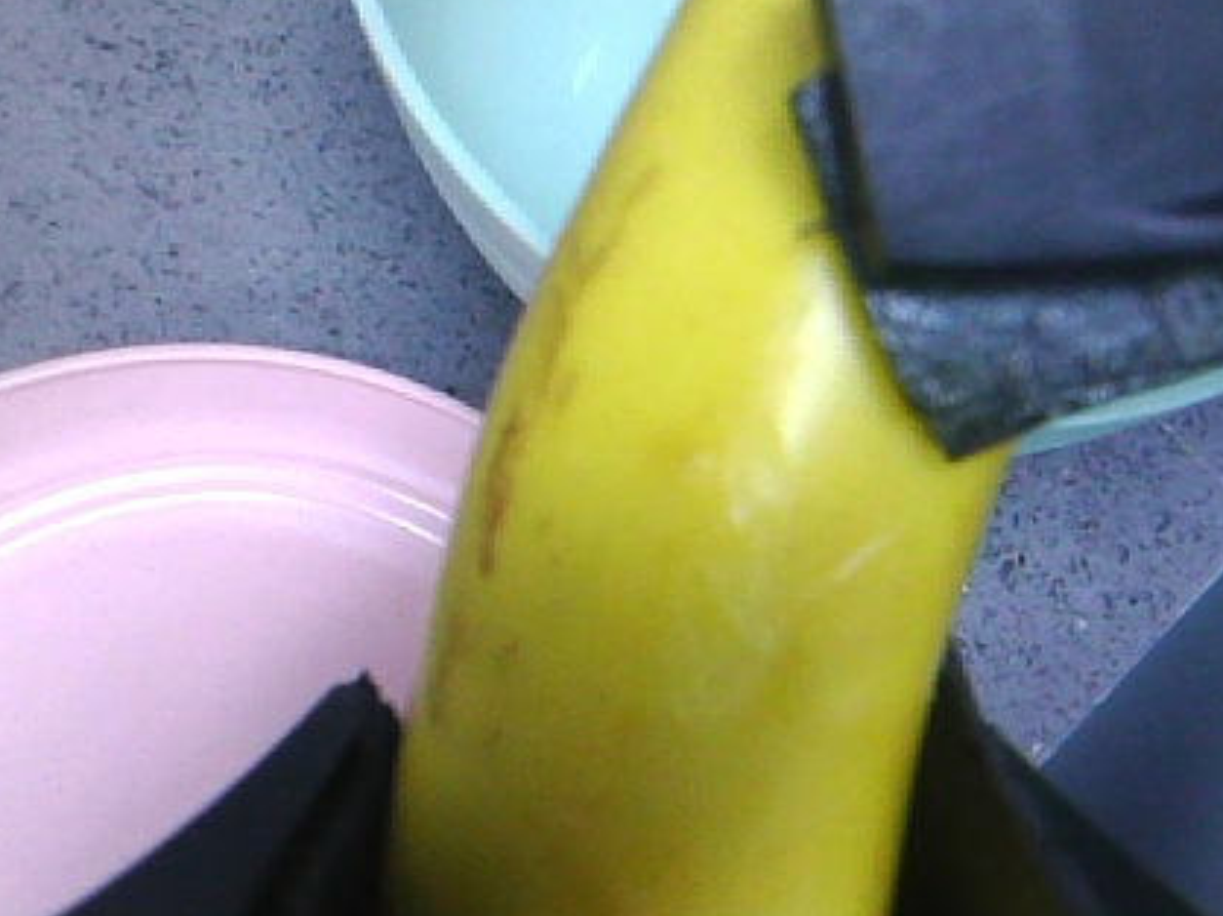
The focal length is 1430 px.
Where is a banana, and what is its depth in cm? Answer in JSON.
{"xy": [712, 554], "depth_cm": 9.4}
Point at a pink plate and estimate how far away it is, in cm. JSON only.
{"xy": [57, 598], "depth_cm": 27.1}
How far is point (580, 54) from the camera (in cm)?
30.8
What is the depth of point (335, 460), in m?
0.279
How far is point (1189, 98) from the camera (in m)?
0.082
